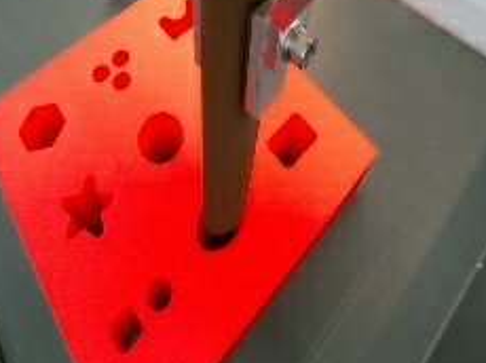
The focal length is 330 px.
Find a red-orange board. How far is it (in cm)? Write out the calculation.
Pixel: (96, 157)
Edges: (34, 74), (265, 304)
Size in pixels = sqrt((265 - 34)^2 + (304 - 74)^2) = 326 px
True size: about 23.2 cm
Distance from the camera = focal length * true size / size in pixels = 330 * 23.2 / 326 = 23.5 cm
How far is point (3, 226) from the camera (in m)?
0.278
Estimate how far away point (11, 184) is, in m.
0.239
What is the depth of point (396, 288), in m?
0.257
